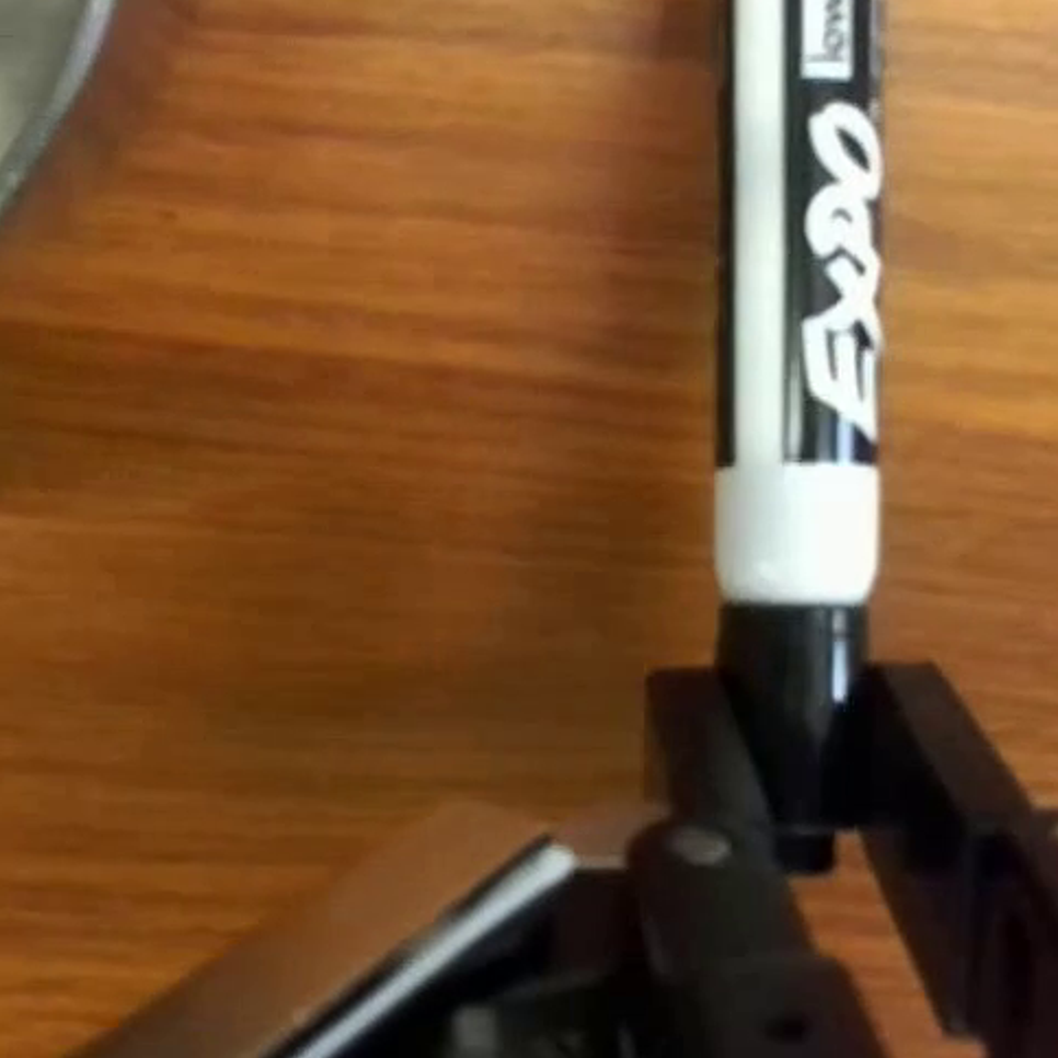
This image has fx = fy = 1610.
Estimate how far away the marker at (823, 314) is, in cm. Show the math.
Actual size ~ 1.6 cm
Edges: (721, 314), (879, 314)
Size in pixels = 879 - 721 = 158 px
Distance = focal length * actual size / size in pixels = 1610 * 1.6 / 158 = 16.3 cm
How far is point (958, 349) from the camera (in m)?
0.211
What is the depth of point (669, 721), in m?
0.158
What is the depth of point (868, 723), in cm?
16.4
